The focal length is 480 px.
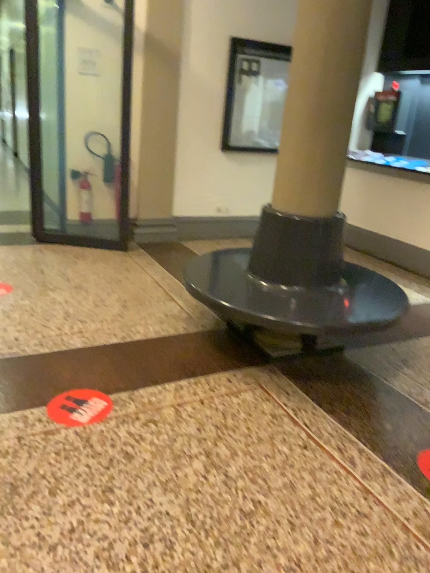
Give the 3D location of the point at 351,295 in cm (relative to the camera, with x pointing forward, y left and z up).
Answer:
(278, -80, -9)

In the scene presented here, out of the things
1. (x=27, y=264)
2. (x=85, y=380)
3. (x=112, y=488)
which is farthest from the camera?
(x=27, y=264)

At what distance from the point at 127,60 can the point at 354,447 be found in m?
3.69

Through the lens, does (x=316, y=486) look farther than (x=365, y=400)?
No

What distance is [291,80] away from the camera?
253cm

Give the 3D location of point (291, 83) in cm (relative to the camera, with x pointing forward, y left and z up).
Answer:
(253, -41, 105)

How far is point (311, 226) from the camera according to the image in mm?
2672

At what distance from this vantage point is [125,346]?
286 centimetres

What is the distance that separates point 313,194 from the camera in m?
2.63

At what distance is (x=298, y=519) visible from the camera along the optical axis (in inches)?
68.0

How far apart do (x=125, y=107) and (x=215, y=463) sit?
3370 mm

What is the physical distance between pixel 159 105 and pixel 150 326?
2726mm

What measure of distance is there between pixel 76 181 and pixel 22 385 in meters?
2.82

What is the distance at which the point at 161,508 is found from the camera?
173cm

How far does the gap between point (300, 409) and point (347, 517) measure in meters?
0.68

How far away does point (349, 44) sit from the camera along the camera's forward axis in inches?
94.3

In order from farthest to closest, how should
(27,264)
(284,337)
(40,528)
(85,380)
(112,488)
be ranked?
(27,264) → (284,337) → (85,380) → (112,488) → (40,528)

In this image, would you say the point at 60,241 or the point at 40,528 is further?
the point at 60,241

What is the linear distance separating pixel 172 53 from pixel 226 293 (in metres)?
3.29

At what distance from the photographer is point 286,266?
2727 mm

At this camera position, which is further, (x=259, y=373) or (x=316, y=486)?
(x=259, y=373)

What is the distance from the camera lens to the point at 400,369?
2.92 m

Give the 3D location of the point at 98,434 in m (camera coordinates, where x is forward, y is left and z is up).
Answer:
(2.08, 0.50, -0.67)
